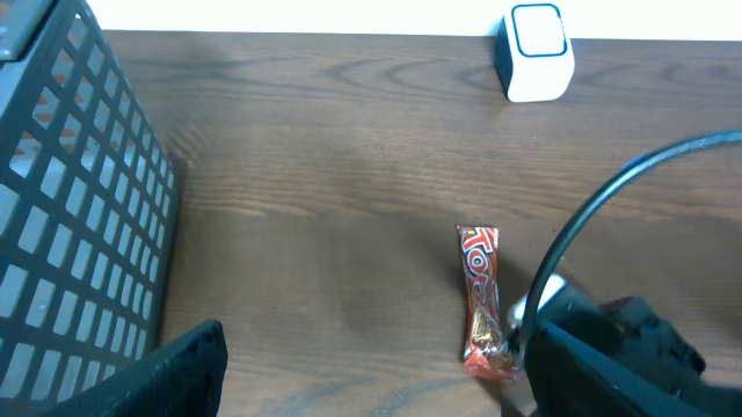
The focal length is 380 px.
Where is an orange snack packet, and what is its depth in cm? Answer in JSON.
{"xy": [488, 358], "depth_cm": 35.5}
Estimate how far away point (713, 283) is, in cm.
42.7
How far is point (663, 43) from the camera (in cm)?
62.8
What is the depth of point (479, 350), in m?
0.357
